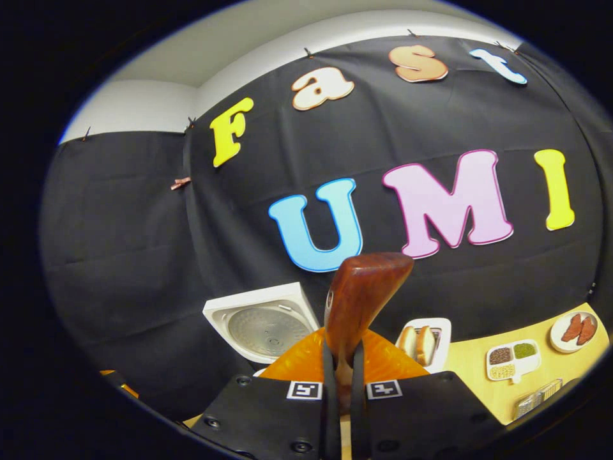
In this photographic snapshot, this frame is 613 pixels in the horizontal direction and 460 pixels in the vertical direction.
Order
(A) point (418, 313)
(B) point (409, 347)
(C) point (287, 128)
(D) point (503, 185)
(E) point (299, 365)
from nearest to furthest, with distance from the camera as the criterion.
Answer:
(E) point (299, 365) < (B) point (409, 347) < (D) point (503, 185) < (A) point (418, 313) < (C) point (287, 128)

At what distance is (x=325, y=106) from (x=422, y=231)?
590 mm

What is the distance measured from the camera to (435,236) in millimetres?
513

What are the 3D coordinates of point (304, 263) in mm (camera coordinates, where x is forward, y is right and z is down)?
(722, -7, 134)

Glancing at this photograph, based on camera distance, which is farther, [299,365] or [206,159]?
[206,159]

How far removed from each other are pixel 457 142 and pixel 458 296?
54.6 centimetres

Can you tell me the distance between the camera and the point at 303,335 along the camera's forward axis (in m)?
0.375

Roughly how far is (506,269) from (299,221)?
28.23 inches

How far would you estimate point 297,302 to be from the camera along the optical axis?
13.87 inches

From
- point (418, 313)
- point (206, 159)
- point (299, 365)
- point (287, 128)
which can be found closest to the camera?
point (299, 365)

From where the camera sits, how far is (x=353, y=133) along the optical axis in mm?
589

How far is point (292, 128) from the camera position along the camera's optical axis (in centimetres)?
69.1

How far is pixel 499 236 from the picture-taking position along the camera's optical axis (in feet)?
1.324

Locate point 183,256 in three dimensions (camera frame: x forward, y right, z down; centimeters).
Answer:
(82.9, -57.7, 13.1)

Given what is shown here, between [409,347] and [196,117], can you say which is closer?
[409,347]

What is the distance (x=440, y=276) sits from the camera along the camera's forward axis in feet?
1.688

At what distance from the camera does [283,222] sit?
72.6cm

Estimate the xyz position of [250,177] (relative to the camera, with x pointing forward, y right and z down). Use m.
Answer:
(0.785, -0.229, -0.234)

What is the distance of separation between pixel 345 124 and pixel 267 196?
1.310ft

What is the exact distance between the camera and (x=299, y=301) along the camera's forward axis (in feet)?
1.151

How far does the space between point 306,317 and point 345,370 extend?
0.295m

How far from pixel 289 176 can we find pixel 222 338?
0.813 metres

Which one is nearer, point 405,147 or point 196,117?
point 405,147
